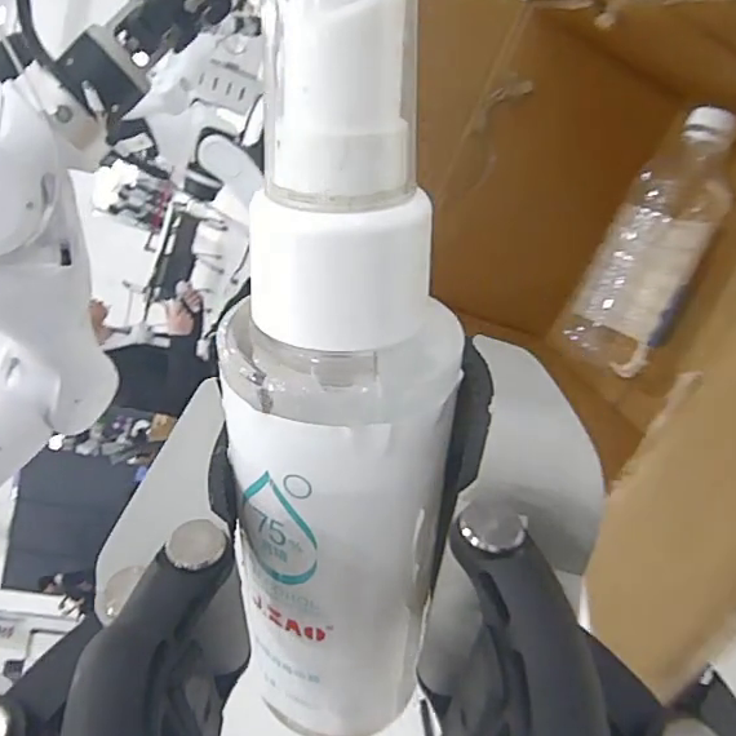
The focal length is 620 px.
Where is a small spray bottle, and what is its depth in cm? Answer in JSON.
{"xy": [341, 354], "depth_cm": 9.2}
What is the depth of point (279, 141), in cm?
8.3
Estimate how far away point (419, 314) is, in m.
0.10
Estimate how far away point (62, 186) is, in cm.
46.1
